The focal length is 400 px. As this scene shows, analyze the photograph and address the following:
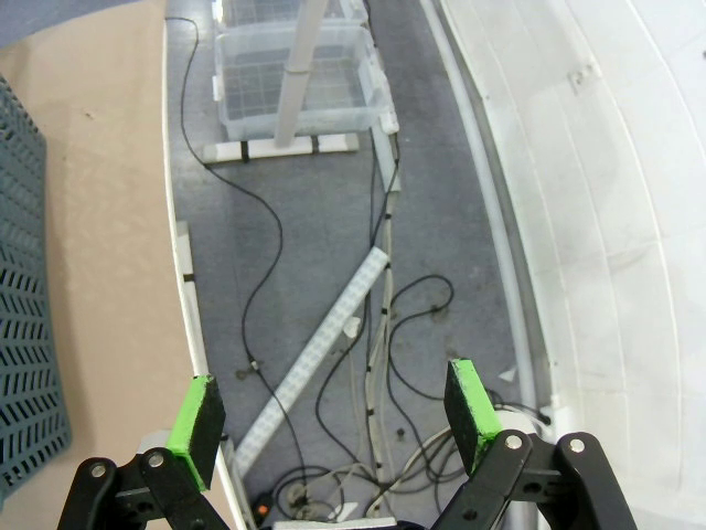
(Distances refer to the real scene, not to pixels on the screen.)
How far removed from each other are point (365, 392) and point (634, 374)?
0.805 meters

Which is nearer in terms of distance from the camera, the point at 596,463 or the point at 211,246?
the point at 596,463

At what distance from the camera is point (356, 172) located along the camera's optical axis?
4.271 feet

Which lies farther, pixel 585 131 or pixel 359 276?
pixel 359 276

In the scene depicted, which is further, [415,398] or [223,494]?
[415,398]

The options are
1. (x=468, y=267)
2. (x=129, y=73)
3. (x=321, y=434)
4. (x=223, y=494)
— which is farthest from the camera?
(x=468, y=267)

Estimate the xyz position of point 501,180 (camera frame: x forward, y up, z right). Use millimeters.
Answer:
(1375, 345, 543)

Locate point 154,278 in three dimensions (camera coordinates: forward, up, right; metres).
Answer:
(0.282, -0.003, -0.151)

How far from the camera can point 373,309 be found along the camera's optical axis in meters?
1.242

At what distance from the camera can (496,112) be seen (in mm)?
1324

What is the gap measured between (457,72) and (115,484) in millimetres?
1693

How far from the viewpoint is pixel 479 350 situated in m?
1.300

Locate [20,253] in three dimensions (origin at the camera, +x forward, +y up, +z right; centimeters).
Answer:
(21.8, 1.6, -24.0)

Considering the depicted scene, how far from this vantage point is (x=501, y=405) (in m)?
1.277

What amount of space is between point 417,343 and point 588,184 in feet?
2.350

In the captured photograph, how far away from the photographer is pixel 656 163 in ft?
2.453

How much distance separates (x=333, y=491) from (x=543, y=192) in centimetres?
115.3

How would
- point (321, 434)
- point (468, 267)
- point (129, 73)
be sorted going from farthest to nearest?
point (468, 267)
point (321, 434)
point (129, 73)

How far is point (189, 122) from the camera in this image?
3.932 ft

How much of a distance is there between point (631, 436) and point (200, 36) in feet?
6.489

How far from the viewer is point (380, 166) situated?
1.324 metres

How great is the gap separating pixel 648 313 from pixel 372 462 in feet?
2.996

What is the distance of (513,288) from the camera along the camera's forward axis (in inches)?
53.21
